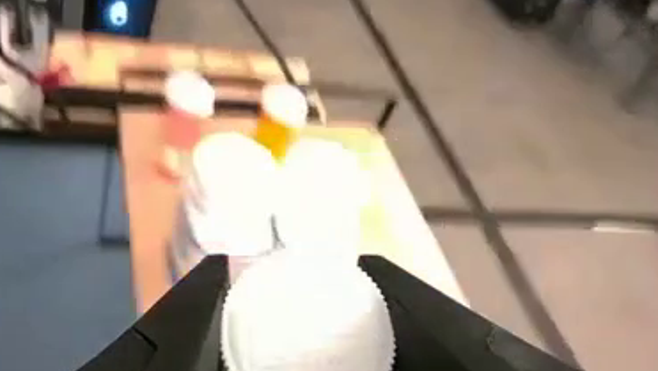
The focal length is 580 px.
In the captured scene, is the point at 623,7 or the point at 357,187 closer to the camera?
the point at 357,187

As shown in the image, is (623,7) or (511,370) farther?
(623,7)

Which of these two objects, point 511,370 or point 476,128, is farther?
point 476,128

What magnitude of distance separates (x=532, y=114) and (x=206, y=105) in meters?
2.56

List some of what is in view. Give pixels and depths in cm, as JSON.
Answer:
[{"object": "white-capped medicine bottle", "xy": [302, 338], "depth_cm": 8.5}]

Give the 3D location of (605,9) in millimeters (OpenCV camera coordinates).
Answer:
(1640, -1053, 3680)

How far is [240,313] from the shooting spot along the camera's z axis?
86 millimetres

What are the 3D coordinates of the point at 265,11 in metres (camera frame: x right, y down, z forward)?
(-0.290, -0.777, 2.565)

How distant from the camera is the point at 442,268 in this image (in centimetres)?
37.5

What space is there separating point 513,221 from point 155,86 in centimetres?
168.3

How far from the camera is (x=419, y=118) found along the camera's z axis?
2.34 metres

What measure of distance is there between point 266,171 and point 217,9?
7.732ft

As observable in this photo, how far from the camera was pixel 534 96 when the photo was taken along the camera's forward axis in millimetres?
2807

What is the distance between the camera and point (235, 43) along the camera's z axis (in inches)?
90.94

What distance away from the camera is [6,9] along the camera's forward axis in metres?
0.46

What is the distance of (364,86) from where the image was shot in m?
2.38

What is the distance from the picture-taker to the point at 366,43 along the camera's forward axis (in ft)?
8.74

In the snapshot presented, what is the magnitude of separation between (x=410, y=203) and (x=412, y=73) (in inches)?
88.73
